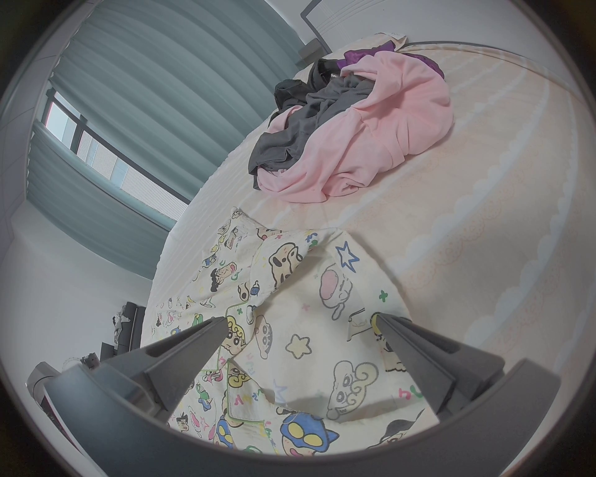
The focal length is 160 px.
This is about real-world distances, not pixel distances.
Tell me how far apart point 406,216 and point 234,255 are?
0.749 ft

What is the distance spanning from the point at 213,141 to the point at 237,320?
148.1cm

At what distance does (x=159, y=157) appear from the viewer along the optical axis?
1.04 m

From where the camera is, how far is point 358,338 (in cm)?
10.3

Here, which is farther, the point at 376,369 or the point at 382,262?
the point at 382,262

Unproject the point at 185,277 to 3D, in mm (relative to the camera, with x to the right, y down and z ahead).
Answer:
(-333, 118, 412)

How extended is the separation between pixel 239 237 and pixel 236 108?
1373mm

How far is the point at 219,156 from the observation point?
49.12 inches

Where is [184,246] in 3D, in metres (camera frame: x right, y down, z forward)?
(-0.469, 0.037, 0.582)

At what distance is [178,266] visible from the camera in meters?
0.52

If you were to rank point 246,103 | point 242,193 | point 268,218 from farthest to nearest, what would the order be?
1. point 246,103
2. point 242,193
3. point 268,218

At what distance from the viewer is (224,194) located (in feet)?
1.73

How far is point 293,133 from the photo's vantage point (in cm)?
24.9

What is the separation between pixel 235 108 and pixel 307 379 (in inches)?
61.85

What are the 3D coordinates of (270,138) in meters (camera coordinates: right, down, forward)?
(-0.051, -0.187, 0.273)

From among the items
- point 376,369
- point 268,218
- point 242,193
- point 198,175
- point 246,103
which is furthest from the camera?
point 198,175

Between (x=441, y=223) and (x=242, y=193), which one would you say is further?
(x=242, y=193)

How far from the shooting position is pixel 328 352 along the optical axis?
11.1cm

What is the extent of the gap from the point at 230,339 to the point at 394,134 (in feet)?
1.00

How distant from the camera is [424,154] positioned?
0.457 feet

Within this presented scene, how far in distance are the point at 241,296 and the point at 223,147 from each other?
4.737 feet

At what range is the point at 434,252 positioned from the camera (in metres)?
0.10

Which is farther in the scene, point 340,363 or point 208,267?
point 208,267
